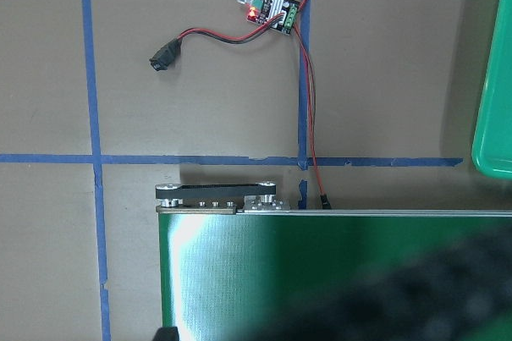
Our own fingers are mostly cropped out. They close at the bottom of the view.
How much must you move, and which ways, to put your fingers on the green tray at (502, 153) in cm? right 25.8, then up 6.9, then forward 30.2
